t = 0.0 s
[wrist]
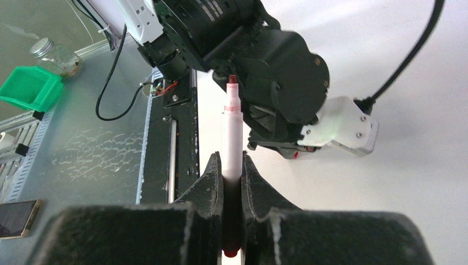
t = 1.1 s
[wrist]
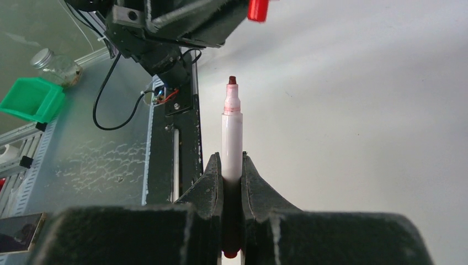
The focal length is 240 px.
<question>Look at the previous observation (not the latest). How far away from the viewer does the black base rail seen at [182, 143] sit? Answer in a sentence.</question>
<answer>It's 48.8 cm away.</answer>
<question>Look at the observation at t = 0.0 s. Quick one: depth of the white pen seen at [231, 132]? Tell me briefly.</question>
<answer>Roughly 9.8 cm from the viewpoint.</answer>
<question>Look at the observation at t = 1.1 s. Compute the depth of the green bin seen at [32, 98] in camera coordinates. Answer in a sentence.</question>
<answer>The camera is 75.4 cm from the green bin seen at [32, 98].</answer>
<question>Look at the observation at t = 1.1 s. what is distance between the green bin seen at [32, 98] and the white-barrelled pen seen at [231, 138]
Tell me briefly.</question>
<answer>About 92.5 cm.</answer>
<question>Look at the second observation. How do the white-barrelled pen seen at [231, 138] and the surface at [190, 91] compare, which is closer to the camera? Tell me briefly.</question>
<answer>Going with the white-barrelled pen seen at [231, 138].</answer>
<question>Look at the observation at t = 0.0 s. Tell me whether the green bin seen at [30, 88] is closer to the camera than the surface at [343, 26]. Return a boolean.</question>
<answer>False</answer>
